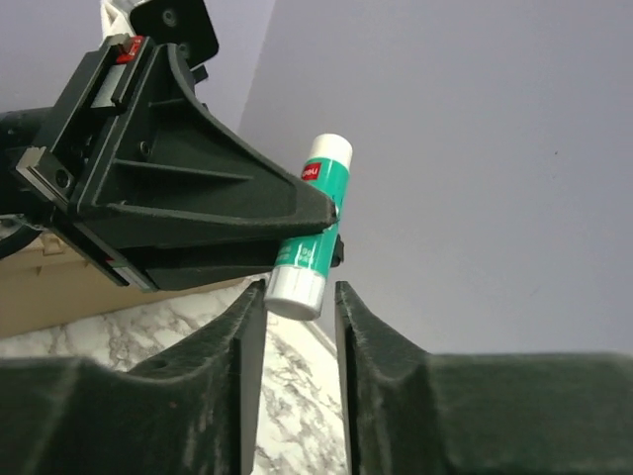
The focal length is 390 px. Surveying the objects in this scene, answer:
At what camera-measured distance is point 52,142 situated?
132 millimetres

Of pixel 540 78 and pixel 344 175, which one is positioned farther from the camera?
pixel 540 78

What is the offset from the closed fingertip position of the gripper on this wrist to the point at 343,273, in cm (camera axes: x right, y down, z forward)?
(5.2, 4.4, 59.8)

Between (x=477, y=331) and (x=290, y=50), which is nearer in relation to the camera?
(x=477, y=331)

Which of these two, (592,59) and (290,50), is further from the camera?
(290,50)

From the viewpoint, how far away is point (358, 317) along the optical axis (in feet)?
0.344

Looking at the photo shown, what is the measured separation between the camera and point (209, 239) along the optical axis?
0.135 meters

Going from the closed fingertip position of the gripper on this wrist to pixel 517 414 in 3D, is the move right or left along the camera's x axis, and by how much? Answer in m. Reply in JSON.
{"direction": "right", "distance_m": 0.022}

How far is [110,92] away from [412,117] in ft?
1.721

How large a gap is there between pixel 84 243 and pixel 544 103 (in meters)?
0.541

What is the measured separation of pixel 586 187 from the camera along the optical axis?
479mm

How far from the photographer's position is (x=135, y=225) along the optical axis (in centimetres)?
13.0

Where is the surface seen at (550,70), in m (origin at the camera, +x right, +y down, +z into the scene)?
(0.289, -0.212, 0.479)

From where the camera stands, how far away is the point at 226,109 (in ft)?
2.664

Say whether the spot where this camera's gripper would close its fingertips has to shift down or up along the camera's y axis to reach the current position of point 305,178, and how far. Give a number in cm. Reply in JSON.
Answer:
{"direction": "up", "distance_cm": 4.3}

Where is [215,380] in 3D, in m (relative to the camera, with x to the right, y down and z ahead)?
(-0.018, 0.024, 0.067)

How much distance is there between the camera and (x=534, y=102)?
0.497m

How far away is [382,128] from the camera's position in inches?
25.30

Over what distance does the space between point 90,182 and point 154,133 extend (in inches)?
1.57

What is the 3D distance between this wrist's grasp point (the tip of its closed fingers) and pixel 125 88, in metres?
0.107

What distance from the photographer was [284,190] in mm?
139

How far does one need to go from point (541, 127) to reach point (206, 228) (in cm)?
51.0

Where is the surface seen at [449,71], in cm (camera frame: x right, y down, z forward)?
(18.8, -24.4, 55.8)

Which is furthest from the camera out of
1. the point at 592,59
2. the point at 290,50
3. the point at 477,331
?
the point at 290,50

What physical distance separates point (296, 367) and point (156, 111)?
0.597 m

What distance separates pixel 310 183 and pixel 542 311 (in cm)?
51.9

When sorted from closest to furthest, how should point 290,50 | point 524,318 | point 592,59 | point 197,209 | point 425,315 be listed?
1. point 197,209
2. point 592,59
3. point 524,318
4. point 425,315
5. point 290,50
